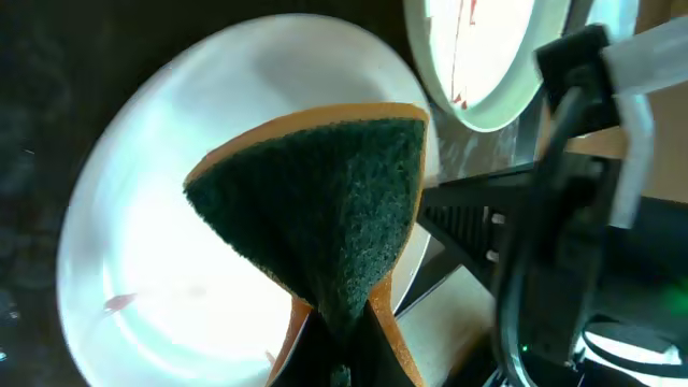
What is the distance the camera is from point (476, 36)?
24.0cm

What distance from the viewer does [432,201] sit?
21.1 centimetres

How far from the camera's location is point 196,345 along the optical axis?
6.65 inches

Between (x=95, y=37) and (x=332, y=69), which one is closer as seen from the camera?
(x=95, y=37)

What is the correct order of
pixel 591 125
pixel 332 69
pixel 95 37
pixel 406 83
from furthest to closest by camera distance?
pixel 406 83 → pixel 332 69 → pixel 591 125 → pixel 95 37

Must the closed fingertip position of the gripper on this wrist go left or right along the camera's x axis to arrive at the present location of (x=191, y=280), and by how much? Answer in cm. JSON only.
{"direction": "left", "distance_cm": 7.0}

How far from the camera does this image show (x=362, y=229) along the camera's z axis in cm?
7.6

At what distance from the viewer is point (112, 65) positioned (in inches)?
4.50

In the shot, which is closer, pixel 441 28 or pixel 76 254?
pixel 76 254

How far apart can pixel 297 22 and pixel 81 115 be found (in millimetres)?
90

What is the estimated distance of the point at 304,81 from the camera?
16.8 centimetres

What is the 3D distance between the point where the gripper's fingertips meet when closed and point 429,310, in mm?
206

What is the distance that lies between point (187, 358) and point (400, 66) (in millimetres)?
188

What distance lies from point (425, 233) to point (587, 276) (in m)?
0.110

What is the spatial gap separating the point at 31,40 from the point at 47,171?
39mm

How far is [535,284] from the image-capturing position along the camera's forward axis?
15.7cm

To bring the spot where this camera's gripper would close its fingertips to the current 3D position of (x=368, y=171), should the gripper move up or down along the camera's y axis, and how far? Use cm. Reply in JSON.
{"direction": "up", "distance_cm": 3.8}

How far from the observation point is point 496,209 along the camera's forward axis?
0.181 m

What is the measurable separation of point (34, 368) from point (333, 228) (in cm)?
12.9

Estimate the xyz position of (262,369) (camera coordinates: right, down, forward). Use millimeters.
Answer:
(-46, 97, 193)

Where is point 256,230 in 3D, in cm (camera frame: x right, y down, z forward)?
(-1.9, 0.8, 7.5)

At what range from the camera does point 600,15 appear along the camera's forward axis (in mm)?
370

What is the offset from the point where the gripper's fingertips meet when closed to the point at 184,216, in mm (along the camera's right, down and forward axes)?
(-68, -24, 53)

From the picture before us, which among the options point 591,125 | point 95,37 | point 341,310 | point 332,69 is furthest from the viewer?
point 332,69

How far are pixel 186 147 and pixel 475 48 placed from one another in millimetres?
204

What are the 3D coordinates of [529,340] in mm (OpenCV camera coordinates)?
(85, 68, 160)

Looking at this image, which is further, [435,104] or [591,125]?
[435,104]
